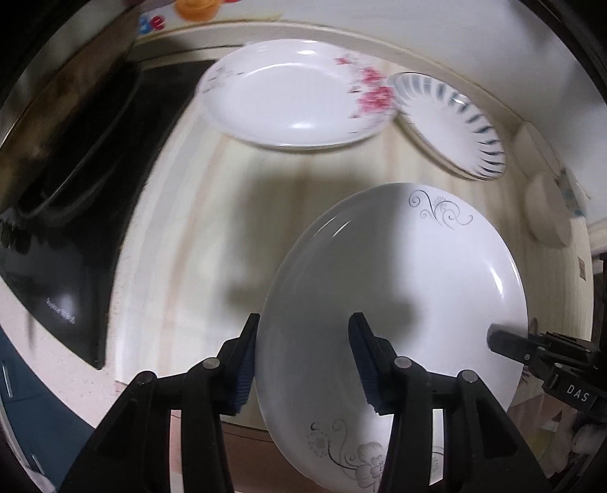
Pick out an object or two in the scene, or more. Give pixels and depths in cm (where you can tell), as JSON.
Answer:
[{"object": "hob", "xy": [68, 242]}, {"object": "striped counter", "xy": [213, 212], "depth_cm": 18.2}, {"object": "pink-flowered plate", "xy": [296, 102], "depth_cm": 22.0}]

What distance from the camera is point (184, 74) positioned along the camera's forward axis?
0.219 metres

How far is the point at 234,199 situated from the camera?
186 mm

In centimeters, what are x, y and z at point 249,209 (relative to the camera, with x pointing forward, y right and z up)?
(18.6, -4.6, 3.8)

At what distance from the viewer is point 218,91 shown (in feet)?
0.697

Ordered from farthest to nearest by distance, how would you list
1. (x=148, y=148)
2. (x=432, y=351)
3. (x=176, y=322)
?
1. (x=148, y=148)
2. (x=176, y=322)
3. (x=432, y=351)

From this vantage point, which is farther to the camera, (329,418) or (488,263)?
(488,263)

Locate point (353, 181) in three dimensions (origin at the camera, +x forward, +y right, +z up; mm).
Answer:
(203, 46, 69)

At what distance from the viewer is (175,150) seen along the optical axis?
0.629ft

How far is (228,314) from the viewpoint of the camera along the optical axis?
0.541 feet

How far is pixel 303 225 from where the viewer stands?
189mm

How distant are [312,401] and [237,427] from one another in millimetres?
86

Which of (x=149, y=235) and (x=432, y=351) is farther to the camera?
(x=149, y=235)

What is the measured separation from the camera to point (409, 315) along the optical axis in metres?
0.143

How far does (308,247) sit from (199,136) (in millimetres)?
178

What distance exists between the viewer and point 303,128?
211 millimetres

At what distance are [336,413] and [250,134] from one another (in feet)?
0.800

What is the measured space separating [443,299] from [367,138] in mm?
175
